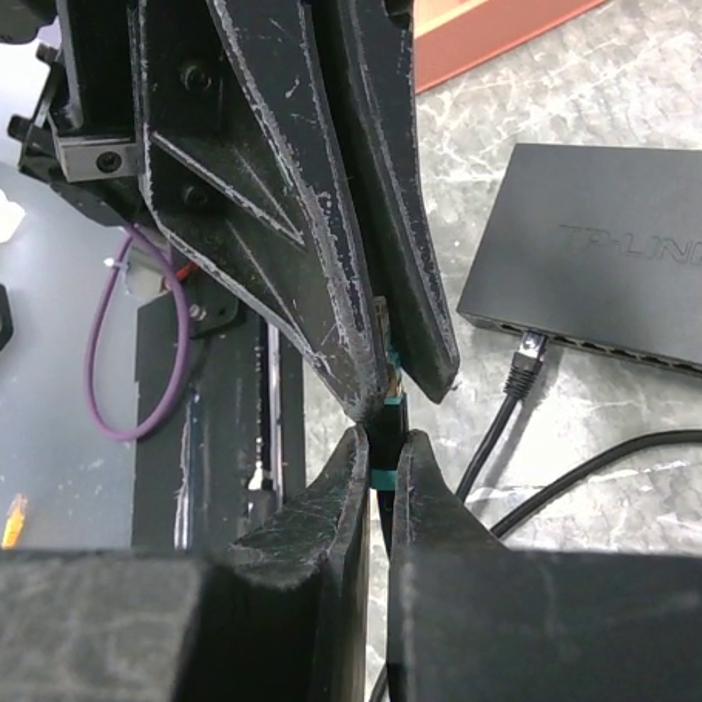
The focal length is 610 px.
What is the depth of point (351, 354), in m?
0.121
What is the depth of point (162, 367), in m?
0.459
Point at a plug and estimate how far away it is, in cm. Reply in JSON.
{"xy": [391, 411], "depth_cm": 13.1}
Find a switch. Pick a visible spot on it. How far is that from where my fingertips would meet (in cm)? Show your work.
Where the fingertips would meet: pixel (387, 442), depth ≈ 14.9 cm
Switch: pixel (661, 263), depth ≈ 27.3 cm
Forward = object depth − fingertip depth = 27.3 − 14.9 = 12.4 cm
Right of the fingertips ≈ 11.9 cm
Down from the fingertips ≈ -6.5 cm
Total distance = √(forward² + right² + down²) = √(12.4² + 11.9² + (-6.5)²) = 18.4 cm
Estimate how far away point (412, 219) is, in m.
0.126
